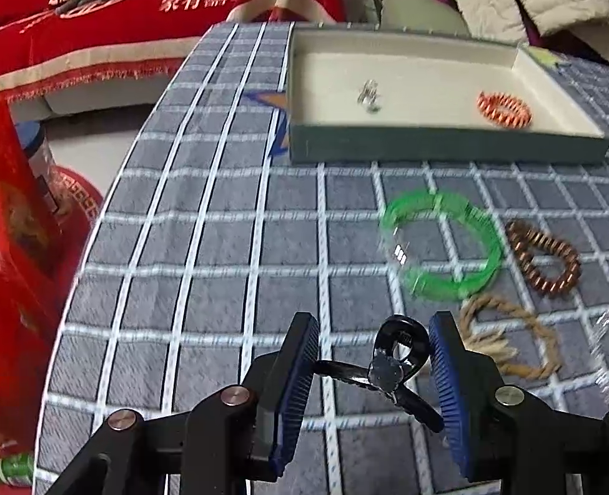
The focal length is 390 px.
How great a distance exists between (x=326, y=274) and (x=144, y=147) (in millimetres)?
189

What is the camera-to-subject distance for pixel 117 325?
0.196 meters

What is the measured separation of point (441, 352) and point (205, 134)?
0.268m

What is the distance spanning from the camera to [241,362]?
18.4 centimetres

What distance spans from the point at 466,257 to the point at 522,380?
85mm

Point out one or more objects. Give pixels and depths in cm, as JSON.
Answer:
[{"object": "black clip", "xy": [391, 369], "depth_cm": 10.9}]

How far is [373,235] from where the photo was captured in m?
0.234

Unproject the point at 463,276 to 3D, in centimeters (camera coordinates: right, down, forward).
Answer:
(9.3, 1.8, 21.3)

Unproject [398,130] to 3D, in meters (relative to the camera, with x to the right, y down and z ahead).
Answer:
(0.064, -0.081, 0.254)

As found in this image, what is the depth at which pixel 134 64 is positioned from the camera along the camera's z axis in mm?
963

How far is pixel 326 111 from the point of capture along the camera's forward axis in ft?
1.046

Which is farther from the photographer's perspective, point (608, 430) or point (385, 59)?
point (385, 59)

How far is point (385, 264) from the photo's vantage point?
220 millimetres

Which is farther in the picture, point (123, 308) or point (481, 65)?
point (481, 65)

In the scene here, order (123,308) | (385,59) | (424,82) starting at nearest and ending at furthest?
1. (123,308)
2. (424,82)
3. (385,59)

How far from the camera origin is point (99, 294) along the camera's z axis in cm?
20.7

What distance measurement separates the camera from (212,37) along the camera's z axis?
1.449 feet

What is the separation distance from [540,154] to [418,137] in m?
0.115
